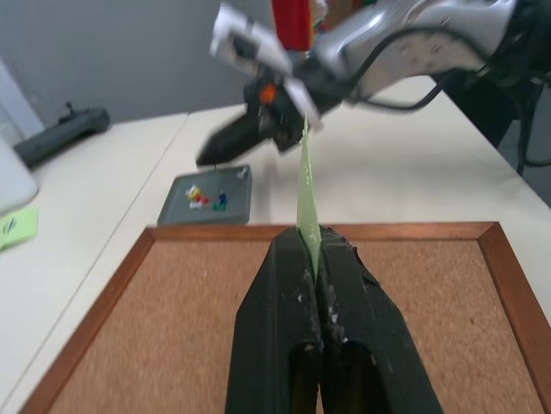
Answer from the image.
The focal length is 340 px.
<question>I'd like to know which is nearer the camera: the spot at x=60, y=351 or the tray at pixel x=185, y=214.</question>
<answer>The spot at x=60, y=351</answer>
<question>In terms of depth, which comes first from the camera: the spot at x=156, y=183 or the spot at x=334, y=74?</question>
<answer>The spot at x=334, y=74</answer>
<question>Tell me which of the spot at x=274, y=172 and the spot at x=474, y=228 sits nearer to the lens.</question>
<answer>The spot at x=474, y=228</answer>
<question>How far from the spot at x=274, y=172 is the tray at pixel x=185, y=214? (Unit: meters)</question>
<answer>About 0.107 metres</answer>
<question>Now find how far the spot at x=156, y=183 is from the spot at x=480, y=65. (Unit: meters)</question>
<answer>About 0.355 metres</answer>
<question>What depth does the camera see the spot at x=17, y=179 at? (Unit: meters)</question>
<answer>About 0.443 metres</answer>
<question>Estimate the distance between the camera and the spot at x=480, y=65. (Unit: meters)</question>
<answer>About 0.245 metres</answer>
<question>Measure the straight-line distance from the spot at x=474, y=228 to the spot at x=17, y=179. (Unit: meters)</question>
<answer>About 0.526 metres</answer>
